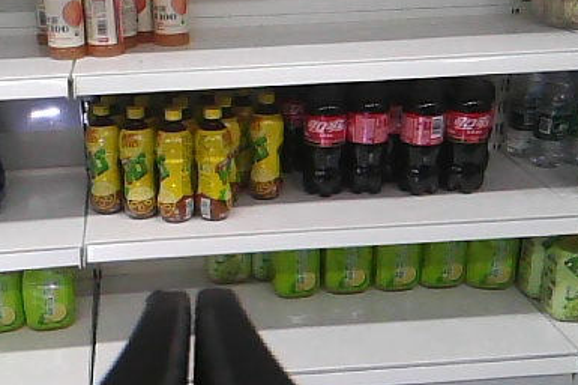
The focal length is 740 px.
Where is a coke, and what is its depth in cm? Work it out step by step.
Position in the image: (469, 118)
Opposite edges: (447, 132), (488, 137)
Size in the image = √((488 − 447)² + (137 − 132)²) = 41 px
Physical size ≈ 7.7 cm
Depth = focal length × physical size ÷ size in the image = 740 × 7.7 ÷ 41 = 139.0 cm
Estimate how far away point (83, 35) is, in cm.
125.2
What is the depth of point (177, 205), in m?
1.305
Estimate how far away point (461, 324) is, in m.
1.445
